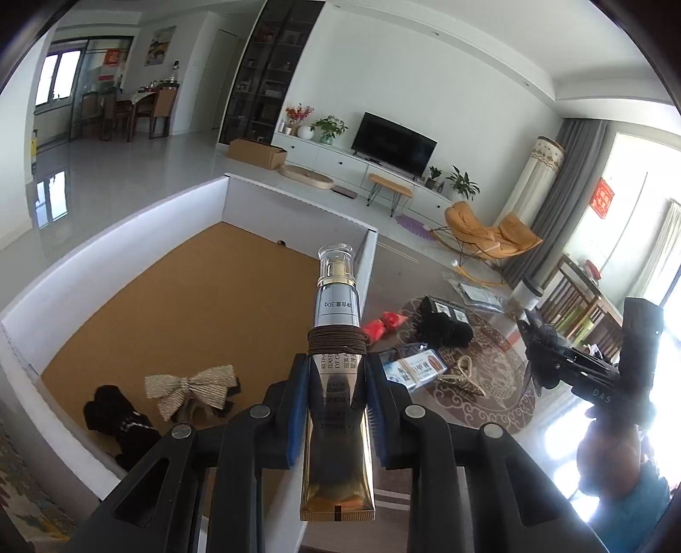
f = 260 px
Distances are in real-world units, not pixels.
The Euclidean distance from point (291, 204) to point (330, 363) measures 41.2 centimetres.
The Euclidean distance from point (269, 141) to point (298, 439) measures 344.8 centimetres.
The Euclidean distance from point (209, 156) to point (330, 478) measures 334.8 centimetres.
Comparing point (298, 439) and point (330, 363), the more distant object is point (330, 363).
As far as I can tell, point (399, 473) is 23.9 centimetres from the camera.
